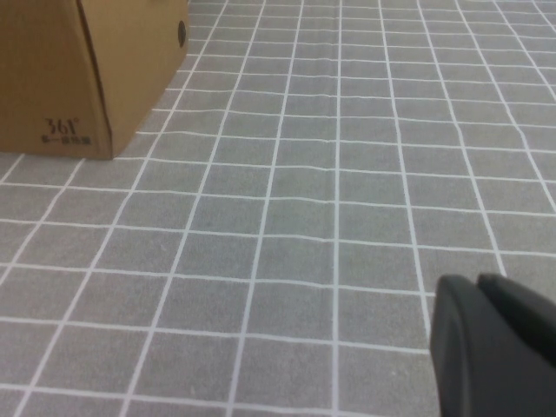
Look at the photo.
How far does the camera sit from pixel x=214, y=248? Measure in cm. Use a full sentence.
The camera sees pixel x=214, y=248 at a depth of 32.2 cm.
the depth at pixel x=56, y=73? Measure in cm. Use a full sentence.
From the viewpoint of this photo, pixel x=56, y=73 is 35.7 cm away.
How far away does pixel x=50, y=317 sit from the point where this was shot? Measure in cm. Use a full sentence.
From the lens, pixel x=50, y=317 is about 28.2 cm away.
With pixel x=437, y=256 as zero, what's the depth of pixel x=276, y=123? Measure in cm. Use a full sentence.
The depth gap between pixel x=437, y=256 and the farther pixel x=276, y=123 is 12.0 cm.
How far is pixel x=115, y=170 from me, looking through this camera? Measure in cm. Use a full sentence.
The distance from the camera to pixel x=115, y=170 is 38.4 cm.
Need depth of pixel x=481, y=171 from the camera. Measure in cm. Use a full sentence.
The z-distance from the camera to pixel x=481, y=171 is 37.6 cm.
